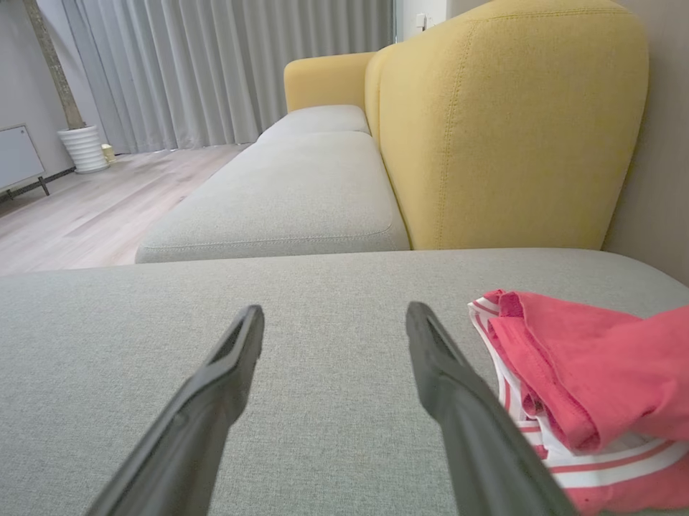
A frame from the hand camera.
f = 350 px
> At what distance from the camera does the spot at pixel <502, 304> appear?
302 mm
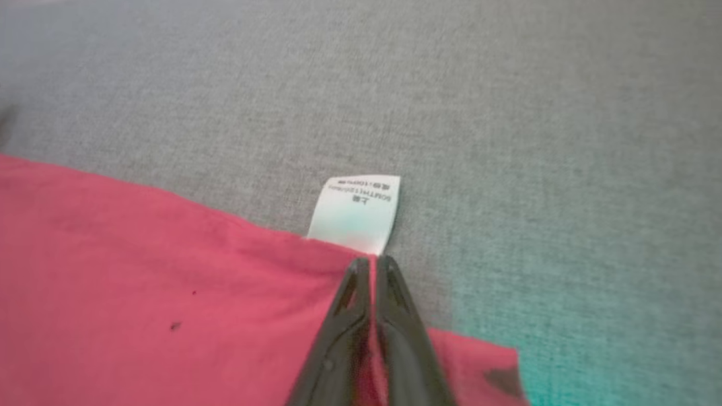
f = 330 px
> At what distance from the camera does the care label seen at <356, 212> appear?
112 mm
